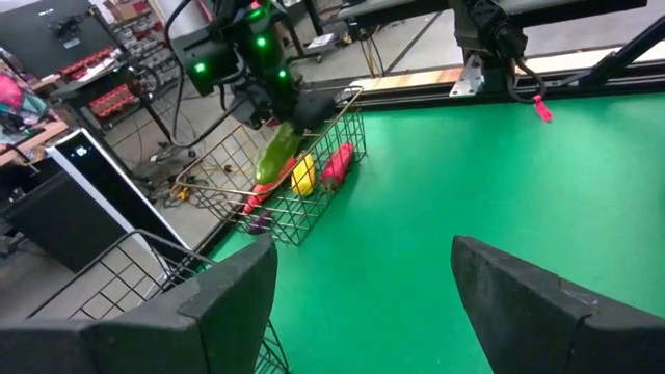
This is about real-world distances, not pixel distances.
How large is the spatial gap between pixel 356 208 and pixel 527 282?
444mm

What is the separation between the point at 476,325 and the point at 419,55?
3283 millimetres

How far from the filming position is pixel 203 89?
0.44 m

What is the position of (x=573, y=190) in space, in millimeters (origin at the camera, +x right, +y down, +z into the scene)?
(285, 0, 400)

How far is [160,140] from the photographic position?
3506 mm

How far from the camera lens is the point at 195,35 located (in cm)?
41.3

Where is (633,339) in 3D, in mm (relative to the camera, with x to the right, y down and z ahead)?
(43, 22, 48)

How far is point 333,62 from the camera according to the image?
3.79m

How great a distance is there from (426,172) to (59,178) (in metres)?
2.65

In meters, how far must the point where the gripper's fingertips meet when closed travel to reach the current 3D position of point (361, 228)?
0.37

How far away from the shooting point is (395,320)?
351mm

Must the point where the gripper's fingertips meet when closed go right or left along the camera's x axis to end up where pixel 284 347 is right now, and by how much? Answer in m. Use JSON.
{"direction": "left", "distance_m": 0.067}

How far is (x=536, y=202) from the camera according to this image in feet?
1.33

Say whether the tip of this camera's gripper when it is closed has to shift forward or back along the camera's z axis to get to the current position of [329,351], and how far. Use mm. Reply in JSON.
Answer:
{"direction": "forward", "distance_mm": 239}

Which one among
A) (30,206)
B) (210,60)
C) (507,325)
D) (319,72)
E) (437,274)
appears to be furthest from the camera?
(319,72)

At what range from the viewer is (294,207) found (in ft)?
1.88

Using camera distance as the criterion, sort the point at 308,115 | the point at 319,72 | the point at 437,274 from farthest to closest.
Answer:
1. the point at 319,72
2. the point at 308,115
3. the point at 437,274

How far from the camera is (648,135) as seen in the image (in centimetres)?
42.5

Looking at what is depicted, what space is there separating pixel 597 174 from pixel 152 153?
367.4cm

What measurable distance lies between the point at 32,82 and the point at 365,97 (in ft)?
9.43

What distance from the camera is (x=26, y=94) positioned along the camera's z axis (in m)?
2.48

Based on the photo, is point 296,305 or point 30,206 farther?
point 30,206

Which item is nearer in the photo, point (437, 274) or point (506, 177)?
point (437, 274)

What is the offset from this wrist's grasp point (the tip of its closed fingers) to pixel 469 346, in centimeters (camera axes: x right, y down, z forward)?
(11.2, 12.4, 19.7)

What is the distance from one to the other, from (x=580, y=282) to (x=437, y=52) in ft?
9.87

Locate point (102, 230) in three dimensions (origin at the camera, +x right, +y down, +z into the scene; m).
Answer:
(-1.674, 0.286, 2.397)

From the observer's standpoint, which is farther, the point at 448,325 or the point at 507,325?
the point at 448,325
